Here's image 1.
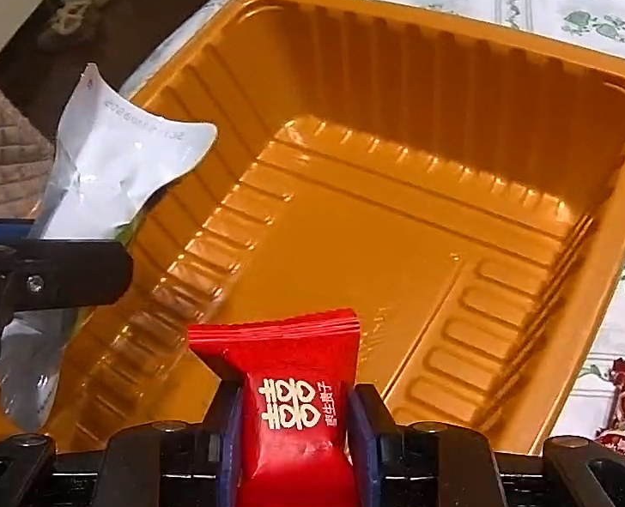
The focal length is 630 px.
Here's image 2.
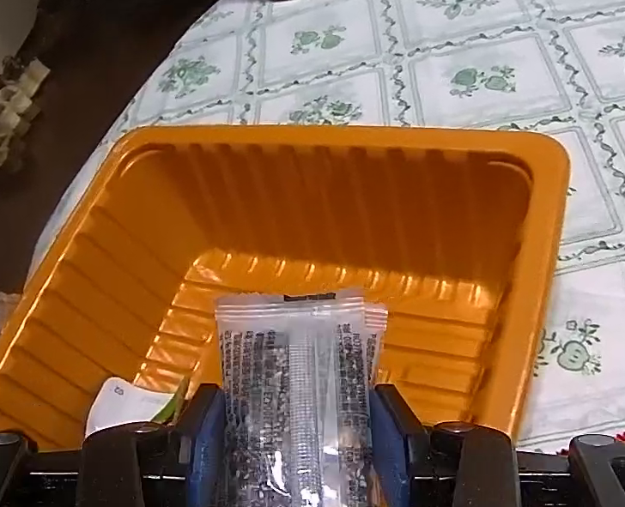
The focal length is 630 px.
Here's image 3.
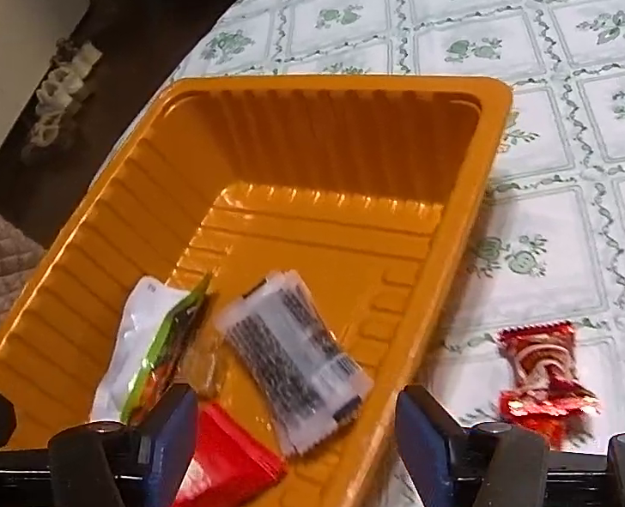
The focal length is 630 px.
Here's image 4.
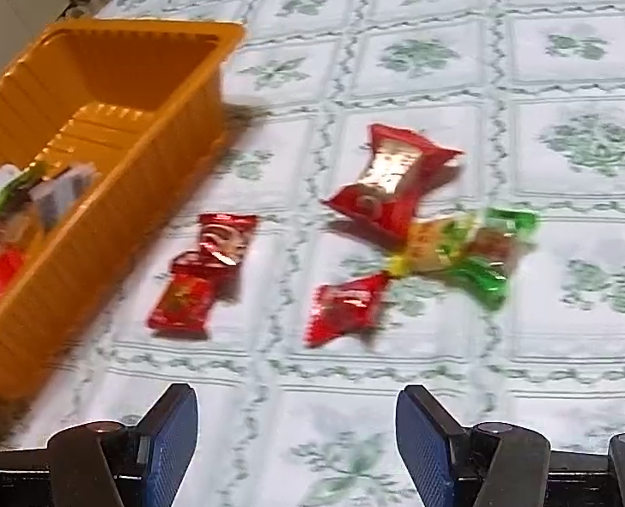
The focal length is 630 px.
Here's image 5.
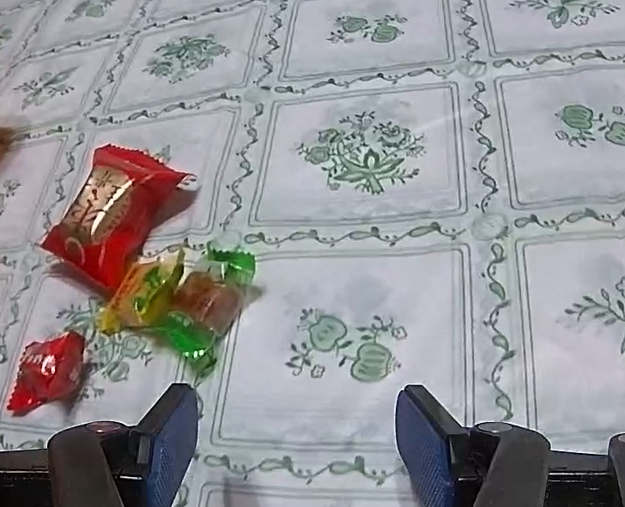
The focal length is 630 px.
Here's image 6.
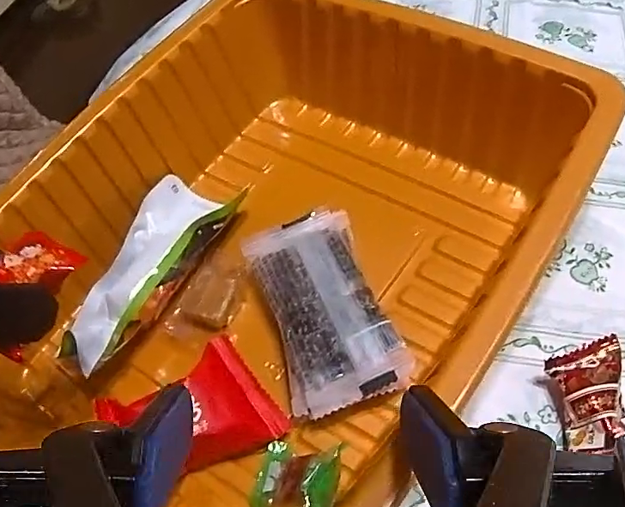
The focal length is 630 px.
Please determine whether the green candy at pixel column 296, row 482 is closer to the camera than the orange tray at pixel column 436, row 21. yes
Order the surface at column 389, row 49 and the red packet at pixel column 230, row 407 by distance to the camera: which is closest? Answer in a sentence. It looks like the red packet at pixel column 230, row 407 is nearer.
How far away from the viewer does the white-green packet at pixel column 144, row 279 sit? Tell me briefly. 26.9 cm or so.
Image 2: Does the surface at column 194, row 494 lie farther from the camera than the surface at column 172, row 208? no
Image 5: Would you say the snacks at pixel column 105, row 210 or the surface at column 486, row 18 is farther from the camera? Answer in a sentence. I'd go with the surface at column 486, row 18.
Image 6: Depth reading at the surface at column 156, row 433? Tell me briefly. Maybe 10.7 cm.
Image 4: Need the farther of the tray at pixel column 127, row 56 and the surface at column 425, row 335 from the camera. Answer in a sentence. My answer is the tray at pixel column 127, row 56.
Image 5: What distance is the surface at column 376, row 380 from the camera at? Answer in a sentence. I'd say 20.2 cm.
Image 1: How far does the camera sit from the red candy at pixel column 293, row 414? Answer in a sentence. That's 13.7 cm.
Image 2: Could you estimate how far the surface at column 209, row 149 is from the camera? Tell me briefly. About 28.8 cm from the camera.
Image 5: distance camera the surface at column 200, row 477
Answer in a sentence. It's about 19.7 cm away.
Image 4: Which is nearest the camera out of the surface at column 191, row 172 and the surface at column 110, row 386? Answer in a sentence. The surface at column 110, row 386 is nearer the lens.
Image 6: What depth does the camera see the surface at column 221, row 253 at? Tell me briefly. Looks like 29.9 cm.
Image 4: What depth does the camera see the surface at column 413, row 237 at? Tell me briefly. About 29.4 cm from the camera.
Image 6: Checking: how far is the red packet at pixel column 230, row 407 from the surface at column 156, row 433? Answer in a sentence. I get 13.1 cm.
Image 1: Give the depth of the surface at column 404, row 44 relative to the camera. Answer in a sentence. The surface at column 404, row 44 sits about 27.1 cm away.
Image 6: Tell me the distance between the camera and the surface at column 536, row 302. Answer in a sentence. The depth is 26.3 cm.
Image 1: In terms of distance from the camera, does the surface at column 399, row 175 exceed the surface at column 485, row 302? yes
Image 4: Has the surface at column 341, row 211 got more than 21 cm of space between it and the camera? yes
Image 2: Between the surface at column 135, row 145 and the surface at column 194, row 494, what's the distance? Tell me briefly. roughly 24.0 cm
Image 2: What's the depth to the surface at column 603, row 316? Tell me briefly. Around 24.2 cm.
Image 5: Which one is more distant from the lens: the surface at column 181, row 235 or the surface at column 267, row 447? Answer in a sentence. That's the surface at column 181, row 235.
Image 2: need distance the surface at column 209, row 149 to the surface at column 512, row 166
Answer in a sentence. My estimate is 13.6 cm.
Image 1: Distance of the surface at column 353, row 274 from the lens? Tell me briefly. 27.4 cm, roughly.
